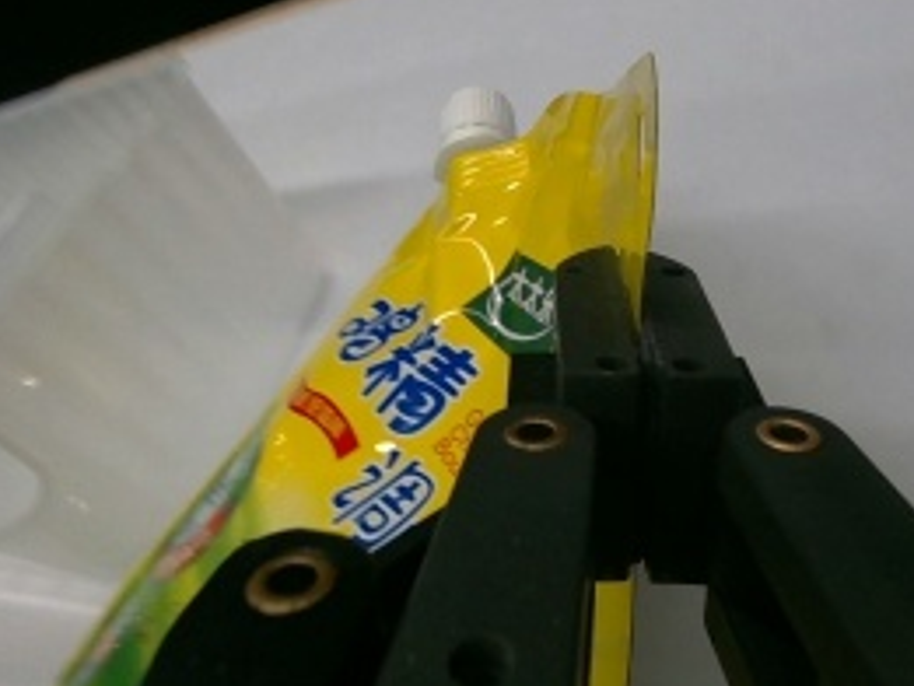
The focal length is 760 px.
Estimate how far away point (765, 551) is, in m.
0.06
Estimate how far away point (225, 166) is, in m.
0.27
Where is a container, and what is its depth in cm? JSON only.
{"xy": [36, 320], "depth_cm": 21.2}
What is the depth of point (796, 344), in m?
0.19
